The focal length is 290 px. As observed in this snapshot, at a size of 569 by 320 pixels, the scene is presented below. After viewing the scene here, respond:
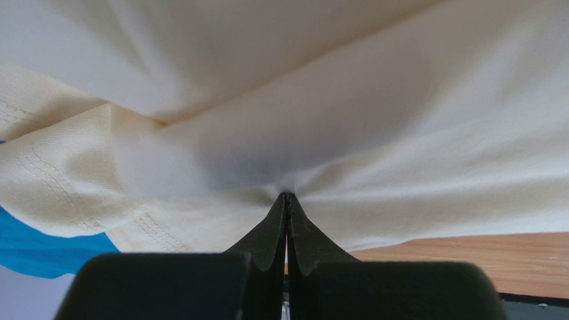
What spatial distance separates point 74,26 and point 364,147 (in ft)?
0.355

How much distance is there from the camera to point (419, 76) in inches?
3.66

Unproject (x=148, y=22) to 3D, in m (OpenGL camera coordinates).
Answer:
(-0.044, 0.044, -0.089)

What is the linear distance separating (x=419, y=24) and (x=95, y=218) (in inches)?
6.80

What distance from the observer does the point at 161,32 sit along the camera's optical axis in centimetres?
9.2

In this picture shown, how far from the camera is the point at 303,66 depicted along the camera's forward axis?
0.320ft

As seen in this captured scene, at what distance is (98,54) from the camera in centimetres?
9.9

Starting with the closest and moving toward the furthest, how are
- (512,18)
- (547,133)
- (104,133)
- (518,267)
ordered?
(512,18), (547,133), (104,133), (518,267)

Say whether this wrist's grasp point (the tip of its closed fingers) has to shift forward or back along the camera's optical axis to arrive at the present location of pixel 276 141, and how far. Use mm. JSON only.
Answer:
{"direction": "back", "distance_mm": 34}

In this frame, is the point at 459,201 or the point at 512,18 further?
the point at 459,201

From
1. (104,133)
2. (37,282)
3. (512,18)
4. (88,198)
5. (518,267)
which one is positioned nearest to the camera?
(512,18)

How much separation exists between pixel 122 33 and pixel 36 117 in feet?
0.228

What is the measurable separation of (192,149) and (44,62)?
0.059 meters

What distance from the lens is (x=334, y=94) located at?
0.101 m

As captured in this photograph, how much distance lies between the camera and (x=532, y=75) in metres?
0.087

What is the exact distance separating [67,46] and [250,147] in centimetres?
7.1

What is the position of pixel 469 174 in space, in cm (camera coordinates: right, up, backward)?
(7.9, -0.5, -12.4)

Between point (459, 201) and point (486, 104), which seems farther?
point (459, 201)

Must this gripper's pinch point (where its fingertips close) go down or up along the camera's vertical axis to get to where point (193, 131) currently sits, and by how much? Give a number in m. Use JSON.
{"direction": "up", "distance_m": 0.032}

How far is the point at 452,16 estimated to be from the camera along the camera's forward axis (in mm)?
82

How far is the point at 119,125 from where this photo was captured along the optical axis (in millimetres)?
124

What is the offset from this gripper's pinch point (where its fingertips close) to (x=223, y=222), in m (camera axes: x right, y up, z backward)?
(-0.038, -0.016, -0.022)

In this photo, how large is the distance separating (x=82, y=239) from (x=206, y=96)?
15.4cm

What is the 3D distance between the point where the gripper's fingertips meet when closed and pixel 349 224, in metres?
0.044

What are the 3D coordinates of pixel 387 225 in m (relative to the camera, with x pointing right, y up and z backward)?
(0.057, -0.036, -0.167)

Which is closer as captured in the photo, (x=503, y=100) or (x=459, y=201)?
(x=503, y=100)

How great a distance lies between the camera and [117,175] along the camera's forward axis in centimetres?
13.6
